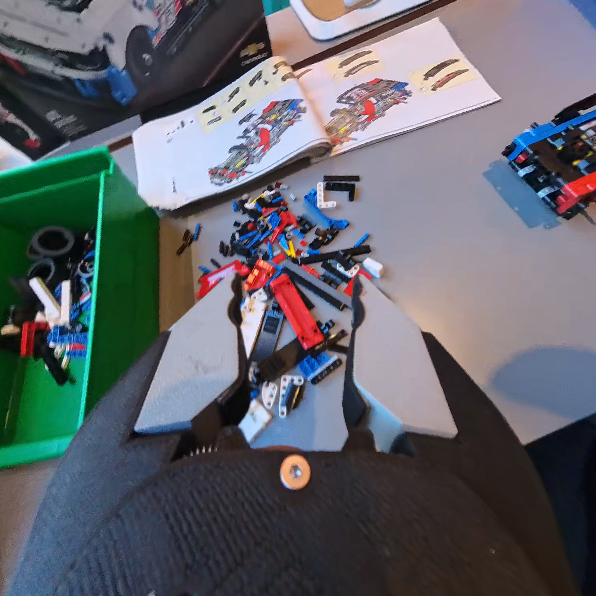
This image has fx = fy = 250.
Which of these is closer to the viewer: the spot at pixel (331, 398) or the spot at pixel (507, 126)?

Between the spot at pixel (331, 398) and the spot at pixel (507, 126), the one more in the foreground is the spot at pixel (331, 398).

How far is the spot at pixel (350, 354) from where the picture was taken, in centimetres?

From the viewpoint of this photo, the spot at pixel (350, 354) is 8.2 cm away.

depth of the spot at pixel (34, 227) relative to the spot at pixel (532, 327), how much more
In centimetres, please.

The depth of the spot at pixel (34, 227) exceeds that of the spot at pixel (532, 327) by 8.5 cm.

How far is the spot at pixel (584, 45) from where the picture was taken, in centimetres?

The spot at pixel (584, 45) is at a depth of 35.3 cm.

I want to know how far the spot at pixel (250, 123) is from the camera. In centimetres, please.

The camera is separated from the spot at pixel (250, 123) by 36.0 cm.

